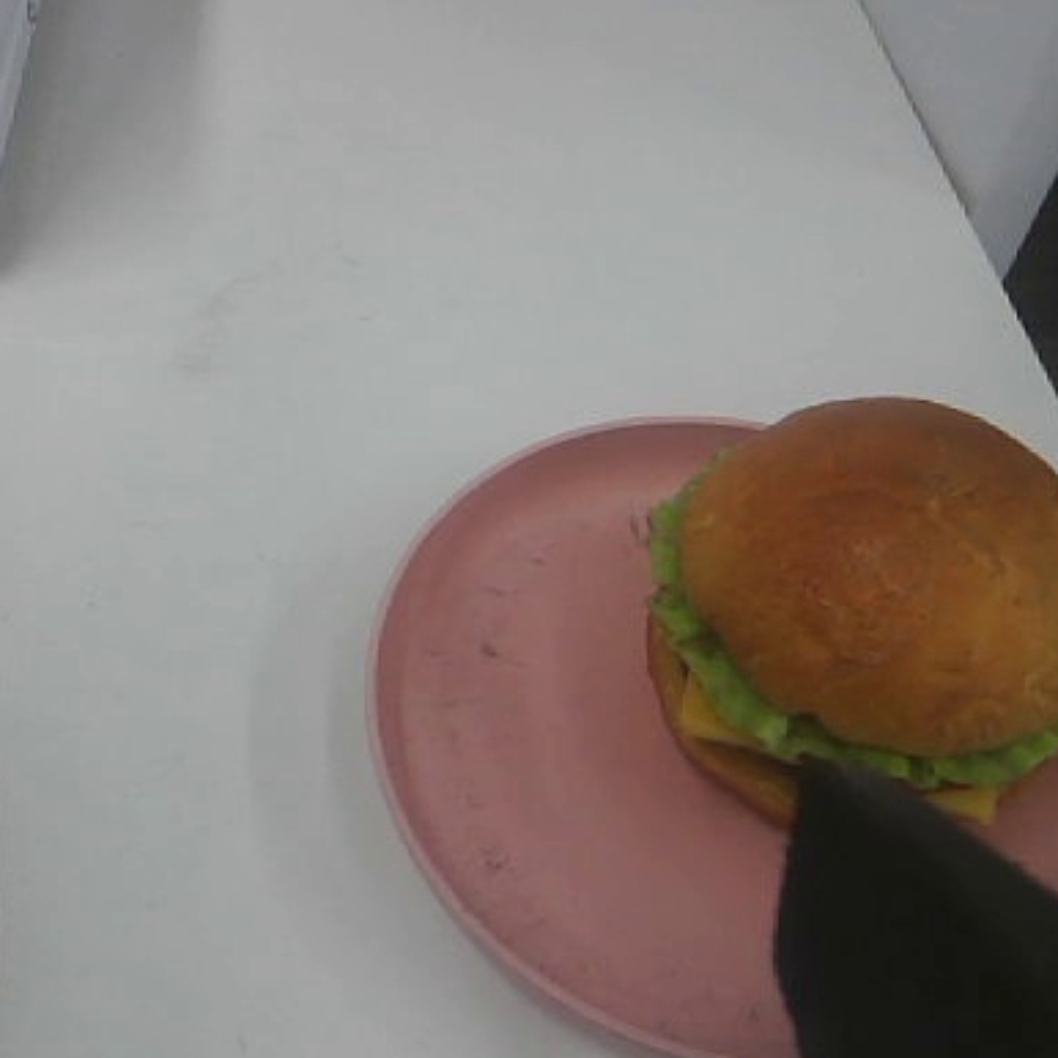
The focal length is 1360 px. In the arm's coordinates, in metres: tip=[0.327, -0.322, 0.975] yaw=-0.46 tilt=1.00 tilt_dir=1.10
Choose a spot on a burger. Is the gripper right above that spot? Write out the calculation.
Burger: at (881, 604)
Spot straight below the gripper: below the picture
Gap right in the picture ≈ 0.120 m
Gap up in the picture ≈ 0.119 m
Picture right, in the arm's axes = (cos(yaw), sin(yaw)) = (cos(-0.46), sin(-0.46)) = (0.896, -0.444)
Picture up, in the arm's axes = (-sin(yaw), cos(yaw)) = (0.444, 0.896)
Move = gap right × picture right + gap up × picture up = 0.120 × (0.896, -0.444) + 0.119 × (0.444, 0.896) = (0.160, 0.053) m
Target = tip + move = (0.327, -0.322) + (0.160, 0.053) = (0.487, -0.269) m
Distance to move = √(0.160² + 0.053²) = 0.169 m
Lined up (within 0.02 m)? 0.169 ≥ 0.02, so no
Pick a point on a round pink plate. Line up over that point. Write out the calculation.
Round pink plate: at (538, 730)
Spot straight below the gripper: below the picture
Gap right in the picture ≈ 0.055 m
Gap up in the picture ≈ 0.131 m
Picture right, in the arm's axes = (cos(yaw), sin(yaw)) = (cos(-0.46), sin(-0.46)) = (0.896, -0.444)
Picture up, in the arm's axes = (-sin(yaw), cos(yaw)) = (0.444, 0.896)
Move = gap right × picture right + gap up × picture up = 0.055 × (0.896, -0.444) + 0.131 × (0.444, 0.896) = (0.107, 0.093) m
Target = tip + move = (0.327, -0.322) + (0.107, 0.093) = (0.434, -0.229) m
Distance to move = √(0.107² + 0.093²) = 0.142 m
Lined up already (within 0.02 m)? 0.142 ≥ 0.02, so no
